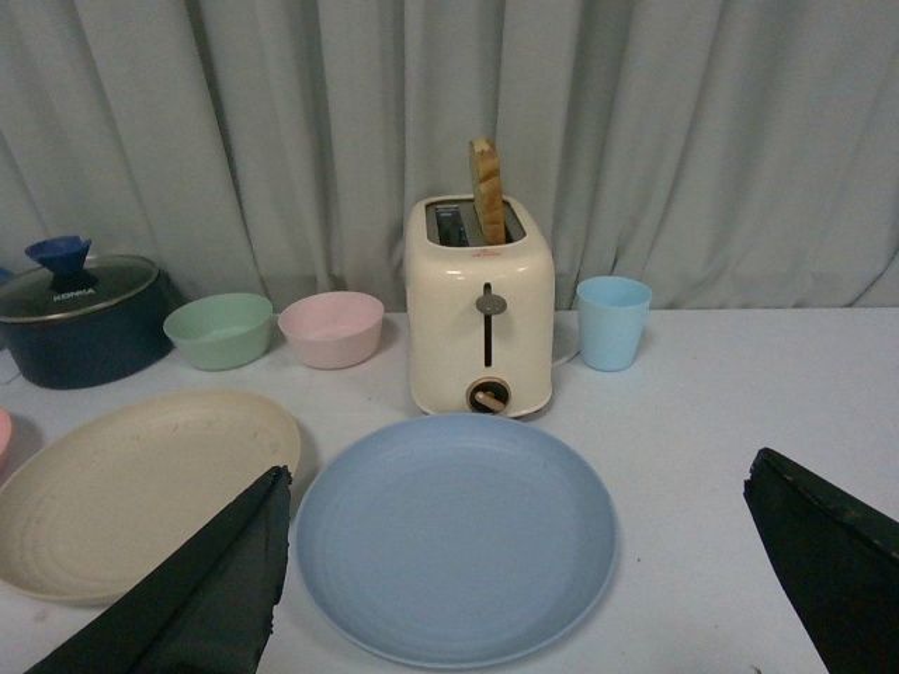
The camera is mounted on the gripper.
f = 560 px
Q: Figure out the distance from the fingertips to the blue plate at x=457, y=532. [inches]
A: 13.0
